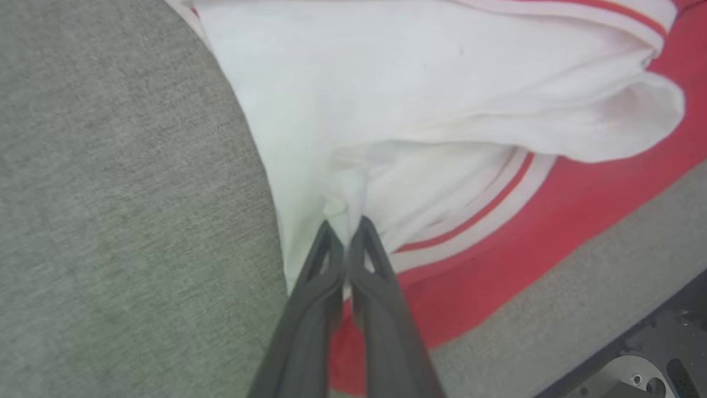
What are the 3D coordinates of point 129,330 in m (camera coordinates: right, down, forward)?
(-0.076, 0.045, 0.119)

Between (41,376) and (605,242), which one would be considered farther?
(605,242)

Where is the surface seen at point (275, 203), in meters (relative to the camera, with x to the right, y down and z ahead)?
(-0.027, 0.001, 0.124)

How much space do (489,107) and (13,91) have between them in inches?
6.62

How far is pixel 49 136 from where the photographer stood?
0.119m

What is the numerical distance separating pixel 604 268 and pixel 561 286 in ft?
0.075

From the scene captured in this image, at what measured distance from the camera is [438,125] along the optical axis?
0.123 metres

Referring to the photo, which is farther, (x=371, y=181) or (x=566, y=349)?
(x=566, y=349)

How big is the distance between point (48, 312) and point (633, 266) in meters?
0.232

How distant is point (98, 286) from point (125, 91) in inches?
2.68

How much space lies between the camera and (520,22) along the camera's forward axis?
0.422ft

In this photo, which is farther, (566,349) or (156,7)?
(566,349)

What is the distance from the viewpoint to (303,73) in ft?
0.406

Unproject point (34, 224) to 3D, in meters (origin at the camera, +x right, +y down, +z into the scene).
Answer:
(-0.107, 0.009, 0.116)

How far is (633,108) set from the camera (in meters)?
0.132

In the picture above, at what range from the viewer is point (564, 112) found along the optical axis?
12.9 centimetres

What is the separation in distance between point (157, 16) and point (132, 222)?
0.074 metres

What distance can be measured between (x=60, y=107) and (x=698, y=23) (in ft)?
0.845

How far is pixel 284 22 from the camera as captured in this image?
4.86 inches

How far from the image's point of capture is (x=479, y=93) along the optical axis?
0.126 metres

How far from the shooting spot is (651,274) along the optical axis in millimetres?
155
